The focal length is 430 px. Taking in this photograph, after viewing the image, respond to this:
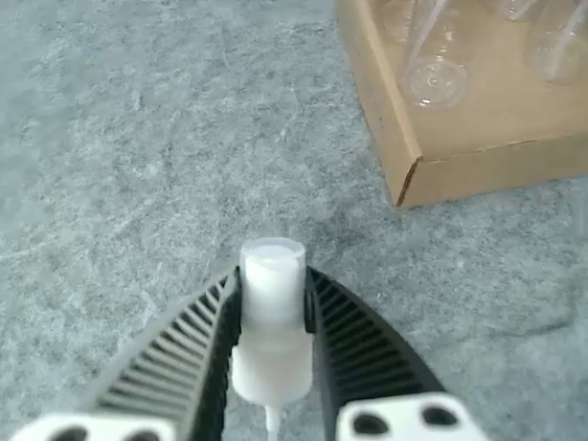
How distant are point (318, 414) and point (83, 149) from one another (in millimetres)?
226

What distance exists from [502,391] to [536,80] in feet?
0.69

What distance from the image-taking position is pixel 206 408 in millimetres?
82

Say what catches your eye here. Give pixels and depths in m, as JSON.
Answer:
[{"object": "cardboard box", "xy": [470, 171], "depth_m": 0.193}]

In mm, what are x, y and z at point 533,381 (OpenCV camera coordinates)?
(101, 67, 181)

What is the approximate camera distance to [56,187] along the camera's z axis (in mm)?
241

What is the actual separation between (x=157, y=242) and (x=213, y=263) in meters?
0.03

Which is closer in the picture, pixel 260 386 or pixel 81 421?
pixel 81 421

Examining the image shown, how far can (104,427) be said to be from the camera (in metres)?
0.07

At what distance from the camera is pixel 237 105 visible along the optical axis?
29.8 centimetres

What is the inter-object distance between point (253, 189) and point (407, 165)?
84 millimetres

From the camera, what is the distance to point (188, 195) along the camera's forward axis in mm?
228

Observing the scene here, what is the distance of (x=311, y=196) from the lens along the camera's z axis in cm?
22.3

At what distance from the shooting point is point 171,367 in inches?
3.54

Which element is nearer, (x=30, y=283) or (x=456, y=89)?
(x=30, y=283)

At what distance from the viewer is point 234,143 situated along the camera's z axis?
0.24 metres

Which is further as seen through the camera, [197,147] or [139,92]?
[139,92]

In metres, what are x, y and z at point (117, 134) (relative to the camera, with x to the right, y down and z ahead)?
(-0.119, -0.058, 0.294)
